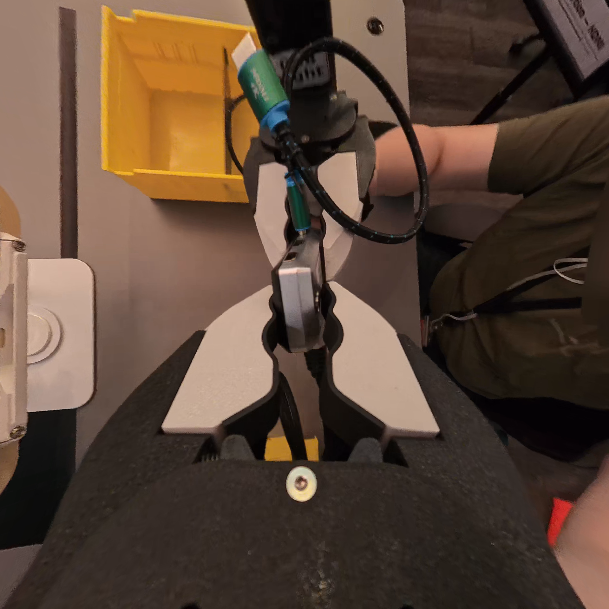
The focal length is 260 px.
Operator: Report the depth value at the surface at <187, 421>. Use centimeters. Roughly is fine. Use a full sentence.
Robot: Along the camera's viewing axis, the surface at <187, 421> is 6 cm out.
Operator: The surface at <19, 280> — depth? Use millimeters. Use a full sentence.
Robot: Along the camera's viewing axis, the surface at <19, 280> is 262 mm out.
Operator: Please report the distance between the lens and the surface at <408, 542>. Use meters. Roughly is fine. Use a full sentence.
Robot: From the viewpoint of this photo, the surface at <408, 542> is 0.04 m away.
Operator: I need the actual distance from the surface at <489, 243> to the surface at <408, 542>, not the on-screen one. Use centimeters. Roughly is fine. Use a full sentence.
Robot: The distance of the surface at <489, 243> from the surface at <408, 542> is about 57 cm.
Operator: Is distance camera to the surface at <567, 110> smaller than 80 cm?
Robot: Yes
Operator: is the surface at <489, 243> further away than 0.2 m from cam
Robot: Yes
